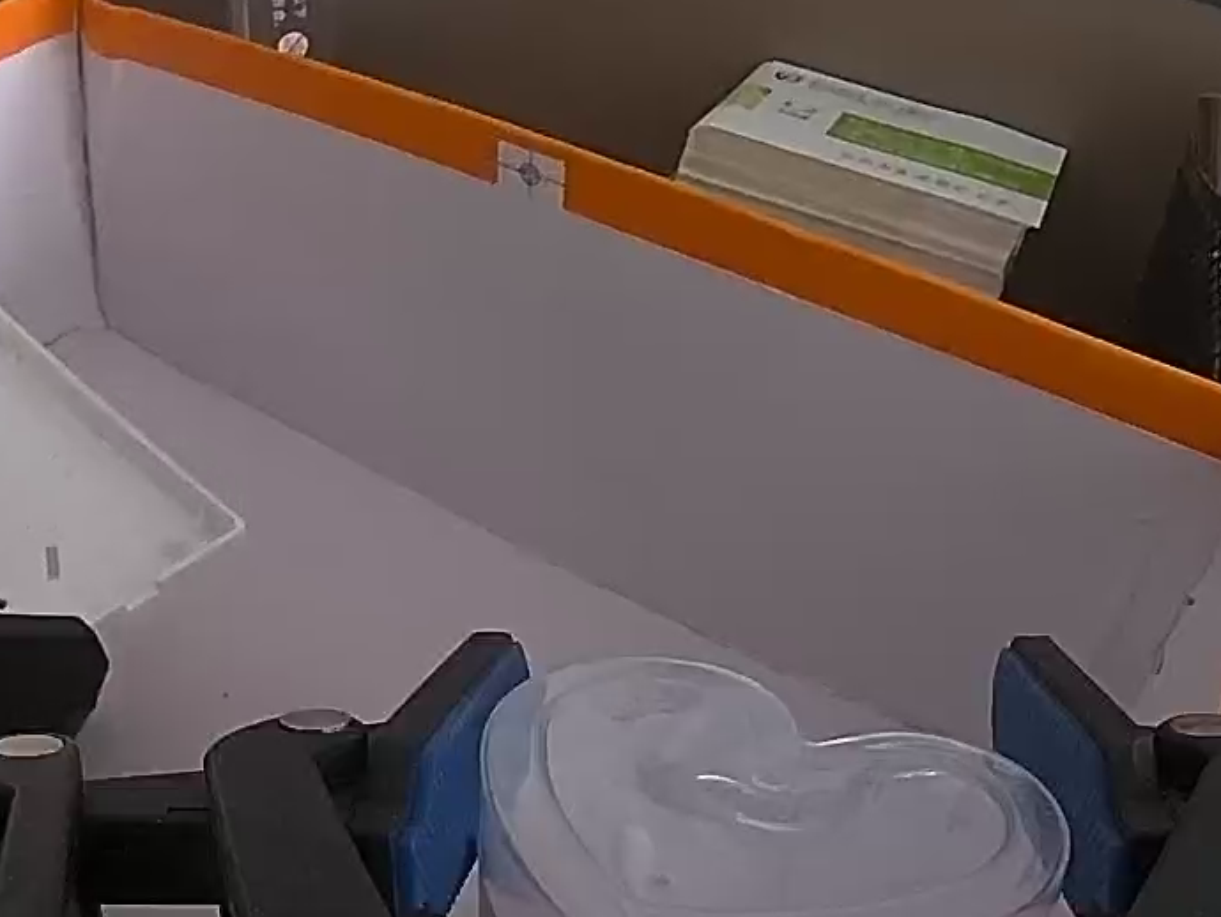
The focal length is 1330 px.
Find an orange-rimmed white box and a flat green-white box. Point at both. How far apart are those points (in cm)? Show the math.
Orange-rimmed white box: pixel (839, 275), depth ~ 22.3 cm
Flat green-white box: pixel (883, 169), depth ~ 33.7 cm
Offset in the image plane ~ 3.9 cm
Depth offset = 33.7 - 22.3 = 11.4 cm
Total distance = sqrt(offset in the image plane**2 + depth offset**2) = sqrt(3.9**2 + 11.4**2) = 12.0 cm
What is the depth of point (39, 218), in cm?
30.1
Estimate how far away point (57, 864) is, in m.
0.069
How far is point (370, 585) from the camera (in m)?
0.280
